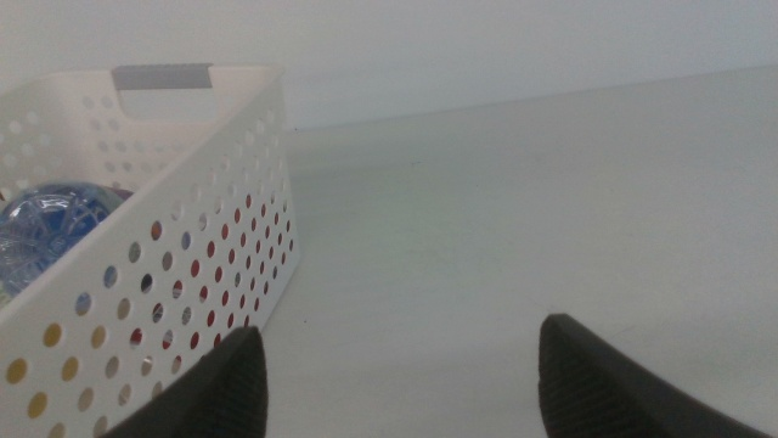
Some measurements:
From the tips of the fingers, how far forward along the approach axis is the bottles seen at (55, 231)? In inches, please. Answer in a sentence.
Along the tool axis, the bottles seen at (55, 231) sits beyond the tool tip by 6.6 inches.
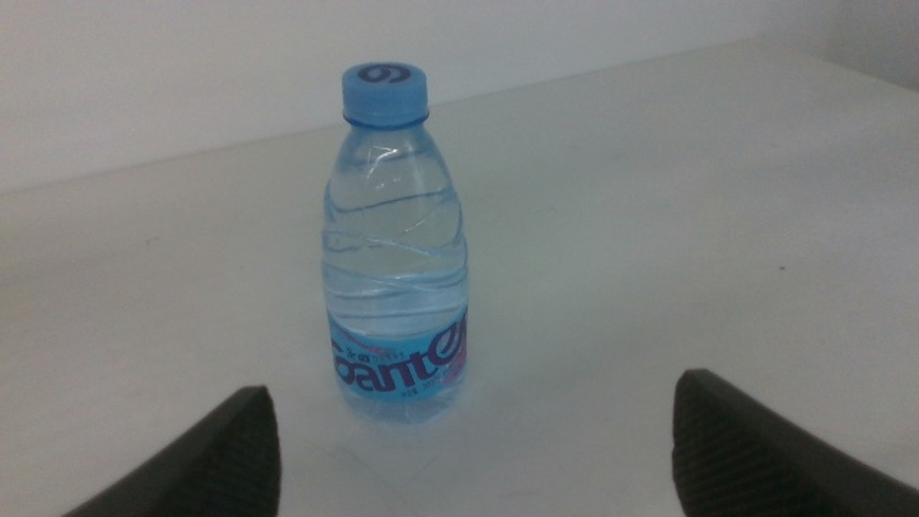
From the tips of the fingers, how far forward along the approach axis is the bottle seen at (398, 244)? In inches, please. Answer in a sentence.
Along the tool axis, the bottle seen at (398, 244) sits beyond the tool tip by 5.6 inches.
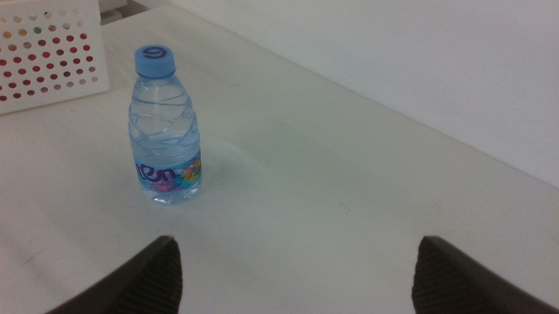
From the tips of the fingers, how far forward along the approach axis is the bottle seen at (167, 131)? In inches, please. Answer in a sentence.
Along the tool axis, the bottle seen at (167, 131) sits beyond the tool tip by 9.5 inches.
